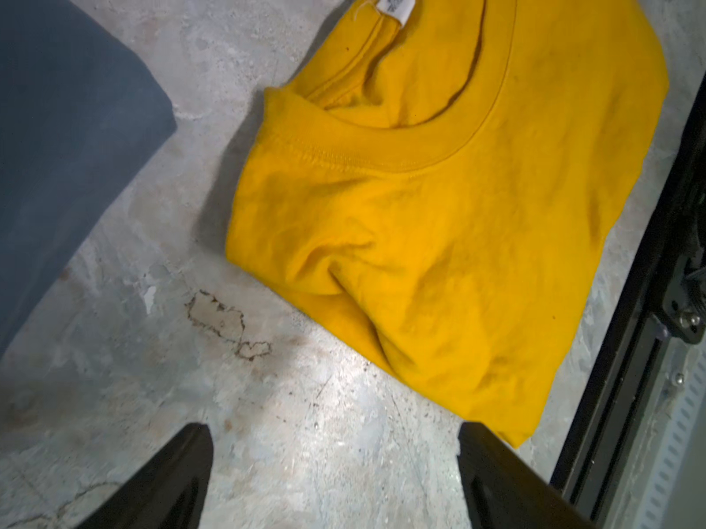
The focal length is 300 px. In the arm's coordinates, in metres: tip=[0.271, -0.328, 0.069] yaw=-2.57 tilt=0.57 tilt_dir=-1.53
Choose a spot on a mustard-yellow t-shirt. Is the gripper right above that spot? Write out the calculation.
Mustard-yellow t-shirt: pixel (441, 173)
Going straight down, the gripper lands at: (299, 371)
Gap right in the picture ≈ 0.074 m
Gap up in the picture ≈ 0.098 m
Picture right, in the arm's axes = (cos(yaw), sin(yaw)) = (cos(-2.57), sin(-2.57)) = (-0.841, -0.541)
Picture up, in the arm's axes = (-sin(yaw), cos(yaw)) = (0.541, -0.841)
Move = gap right × picture right + gap up × picture up = 0.074 × (-0.841, -0.541) + 0.098 × (0.541, -0.841) = (-0.009, -0.122) m
New position = tip + move = (0.271, -0.328) + (-0.009, -0.122) = (0.262, -0.450) m
Distance to move = √((-0.009)² + (-0.122)²) = 0.122 m
Lined up (within 0.02 m)? 0.122 ≥ 0.02, so no
